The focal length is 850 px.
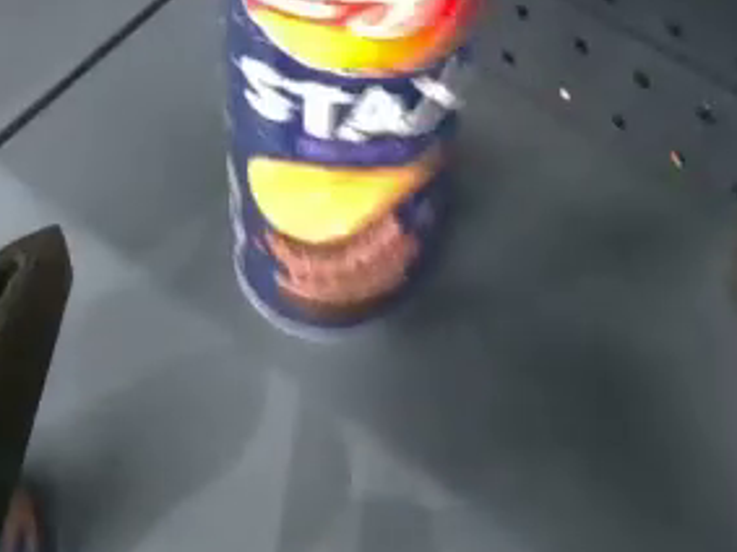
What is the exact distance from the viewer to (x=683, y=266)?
1.006ft

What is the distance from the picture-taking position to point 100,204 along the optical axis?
0.302 meters

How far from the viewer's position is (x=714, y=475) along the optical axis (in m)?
0.270

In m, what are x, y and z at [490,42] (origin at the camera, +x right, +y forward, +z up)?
(0.047, 0.335, 0.089)

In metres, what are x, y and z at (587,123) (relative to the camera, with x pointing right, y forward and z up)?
(0.084, 0.334, 0.057)

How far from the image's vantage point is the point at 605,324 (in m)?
0.293

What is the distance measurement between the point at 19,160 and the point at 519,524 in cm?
21.6

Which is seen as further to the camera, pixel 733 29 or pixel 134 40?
pixel 134 40

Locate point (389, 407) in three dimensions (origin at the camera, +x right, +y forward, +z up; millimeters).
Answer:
(6, 272, -43)

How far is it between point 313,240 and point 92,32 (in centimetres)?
18.4

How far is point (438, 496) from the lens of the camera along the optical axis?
10.21 inches

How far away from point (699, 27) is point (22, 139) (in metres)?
0.240

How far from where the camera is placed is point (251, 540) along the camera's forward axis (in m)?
0.249

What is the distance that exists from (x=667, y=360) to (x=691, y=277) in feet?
0.115

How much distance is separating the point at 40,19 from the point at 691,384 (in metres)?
0.284

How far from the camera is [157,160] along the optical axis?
313 mm

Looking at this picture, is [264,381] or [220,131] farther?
[220,131]

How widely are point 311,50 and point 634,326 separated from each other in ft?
0.589

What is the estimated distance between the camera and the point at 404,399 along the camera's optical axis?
10.78 inches

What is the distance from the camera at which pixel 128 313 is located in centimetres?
28.2
